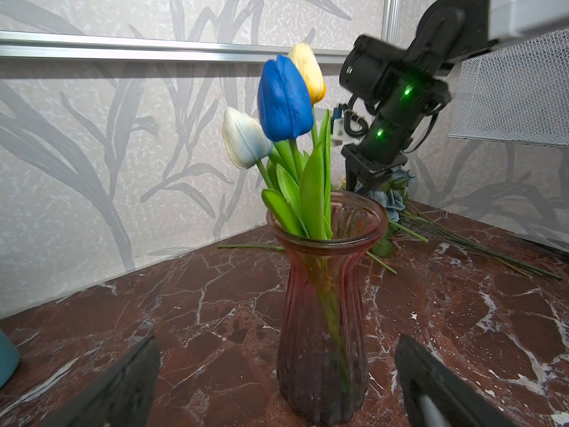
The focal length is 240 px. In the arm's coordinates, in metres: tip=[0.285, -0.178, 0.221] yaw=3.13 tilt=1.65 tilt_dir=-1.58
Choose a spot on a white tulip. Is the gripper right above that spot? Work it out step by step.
White tulip: at (248, 144)
Going straight down, the gripper lands: below the image
Offset right in the image ≈ -0.017 m
Offset up in the image ≈ 0.114 m
Image right, in the arm's axes = (cos(yaw), sin(yaw)) = (cos(3.13), sin(3.13)) = (-1.000, 0.012)
Image up, in the arm's axes = (-sin(yaw), cos(yaw)) = (-0.012, -1.000)
Move = offset right × image right + offset up × image up = -0.017 × (-1.000, 0.012) + 0.114 × (-0.012, -1.000) = (0.016, -0.114) m
New position = tip + move = (0.285, -0.178) + (0.016, -0.114) = (0.301, -0.292) m
Length of the move = √(0.016² + (-0.114)²) = 0.115 m
Lined up (within 0.02 m)? 0.115 ≥ 0.02, so no
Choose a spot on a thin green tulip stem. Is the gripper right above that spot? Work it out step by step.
Thin green tulip stem: at (265, 175)
Going straight down, the gripper lands: below the image
Offset right in the image ≈ -0.007 m
Offset up in the image ≈ 0.124 m
Image right, in the arm's axes = (cos(yaw), sin(yaw)) = (cos(3.13), sin(3.13)) = (-1.000, 0.012)
Image up, in the arm's axes = (-sin(yaw), cos(yaw)) = (-0.012, -1.000)
Move = offset right × image right + offset up × image up = -0.007 × (-1.000, 0.012) + 0.124 × (-0.012, -1.000) = (0.006, -0.124) m
New position = tip + move = (0.285, -0.178) + (0.006, -0.124) = (0.291, -0.302) m
Length of the move = √(0.006² + (-0.124)²) = 0.124 m
Lined up (within 0.02 m)? 0.124 ≥ 0.02, so no
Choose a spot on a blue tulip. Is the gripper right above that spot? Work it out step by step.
Blue tulip: at (283, 101)
Going straight down, the gripper lands: below the image
Offset right in the image ≈ 0.009 m
Offset up in the image ≈ 0.067 m
Image right, in the arm's axes = (cos(yaw), sin(yaw)) = (cos(3.13), sin(3.13)) = (-1.000, 0.012)
Image up, in the arm's axes = (-sin(yaw), cos(yaw)) = (-0.012, -1.000)
Move = offset right × image right + offset up × image up = 0.009 × (-1.000, 0.012) + 0.067 × (-0.012, -1.000) = (-0.010, -0.067) m
New position = tip + move = (0.285, -0.178) + (-0.010, -0.067) = (0.275, -0.245) m
Length of the move = √((-0.010)² + (-0.067)²) = 0.068 m
Lined up (within 0.02 m)? 0.068 ≥ 0.02, so no
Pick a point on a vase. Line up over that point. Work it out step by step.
Vase: at (322, 369)
Going straight down, the gripper lands: below the image
Offset right in the image ≈ 0.034 m
Offset up in the image ≈ 0.085 m
Image right, in the arm's axes = (cos(yaw), sin(yaw)) = (cos(3.13), sin(3.13)) = (-1.000, 0.012)
Image up, in the arm's axes = (-sin(yaw), cos(yaw)) = (-0.012, -1.000)
Move = offset right × image right + offset up × image up = 0.034 × (-1.000, 0.012) + 0.085 × (-0.012, -1.000) = (-0.035, -0.085) m
New position = tip + move = (0.285, -0.178) + (-0.035, -0.085) = (0.250, -0.263) m
Length of the move = √((-0.035)² + (-0.085)²) = 0.092 m
Lined up before moving (within 0.02 m)? 0.092 ≥ 0.02, so no
